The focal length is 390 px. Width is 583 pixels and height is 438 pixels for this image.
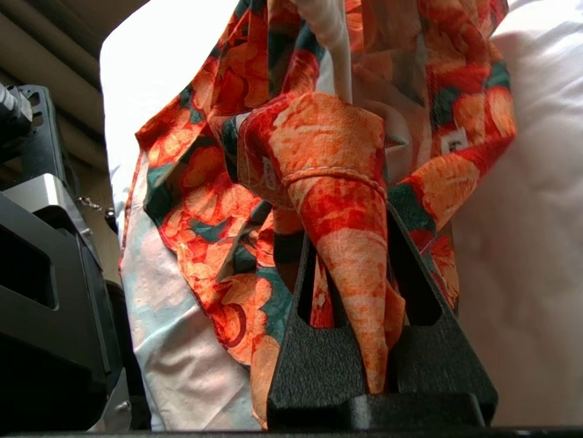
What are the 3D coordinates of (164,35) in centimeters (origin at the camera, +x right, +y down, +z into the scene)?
(-19.9, -28.9, 62.8)

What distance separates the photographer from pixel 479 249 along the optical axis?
0.983 feet

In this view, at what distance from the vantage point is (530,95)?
33.0 cm

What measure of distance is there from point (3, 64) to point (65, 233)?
1.00 metres

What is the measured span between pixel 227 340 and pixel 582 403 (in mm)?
269

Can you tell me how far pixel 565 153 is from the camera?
0.30m

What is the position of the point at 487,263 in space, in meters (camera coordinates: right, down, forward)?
(0.154, 0.035, 0.293)

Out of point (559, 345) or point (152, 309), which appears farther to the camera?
point (152, 309)

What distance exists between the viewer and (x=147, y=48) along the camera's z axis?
63.5cm

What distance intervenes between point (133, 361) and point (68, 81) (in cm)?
116.0

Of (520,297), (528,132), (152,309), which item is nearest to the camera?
(520,297)

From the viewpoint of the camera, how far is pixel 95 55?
51.91 inches

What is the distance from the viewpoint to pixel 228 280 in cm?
36.2

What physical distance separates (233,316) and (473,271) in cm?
20.8

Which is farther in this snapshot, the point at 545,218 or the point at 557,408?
the point at 545,218

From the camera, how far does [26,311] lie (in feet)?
1.05

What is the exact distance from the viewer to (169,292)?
1.369ft

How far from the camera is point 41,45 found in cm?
120.8

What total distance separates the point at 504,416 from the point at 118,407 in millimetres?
337

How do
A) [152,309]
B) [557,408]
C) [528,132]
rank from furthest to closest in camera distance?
1. [152,309]
2. [528,132]
3. [557,408]

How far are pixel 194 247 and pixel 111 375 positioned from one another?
5.80 inches

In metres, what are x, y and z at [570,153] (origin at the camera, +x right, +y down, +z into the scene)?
(0.227, -0.053, 0.296)

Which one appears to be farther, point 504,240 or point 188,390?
point 188,390
